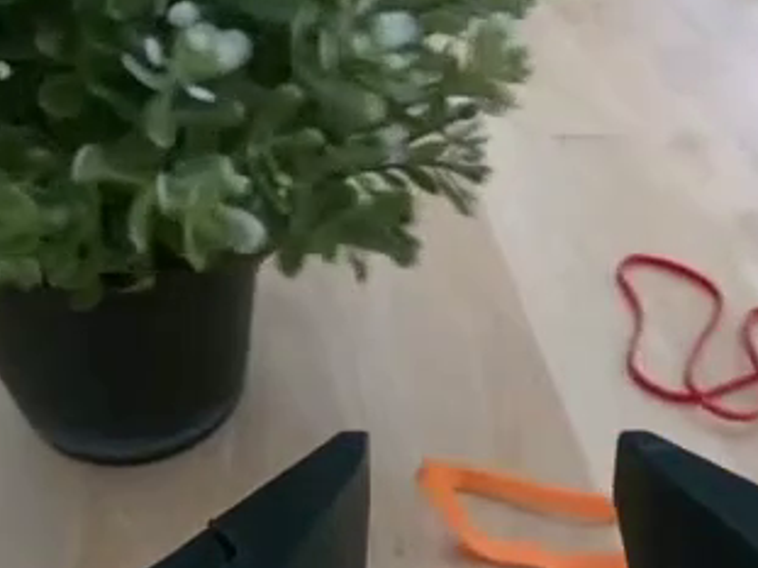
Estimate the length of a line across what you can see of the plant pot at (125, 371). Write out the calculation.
True size ≈ 6.1 cm
Opposite edges: (6, 386), (247, 353)
Apparent size = √((247 - 6)² + (386 - 353)²) = 243 px
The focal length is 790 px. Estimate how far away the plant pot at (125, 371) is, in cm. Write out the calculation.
Depth = focal length · true size / apparent size = 790 · 6.1 / 243 = 19.8 cm
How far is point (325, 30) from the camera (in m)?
0.105
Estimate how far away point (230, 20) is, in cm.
10.5
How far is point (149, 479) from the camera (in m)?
0.215
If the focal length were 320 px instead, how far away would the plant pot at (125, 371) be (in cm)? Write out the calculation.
Depth = focal length · true size / apparent size = 320 · 6.1 / 243 = 8.0 cm
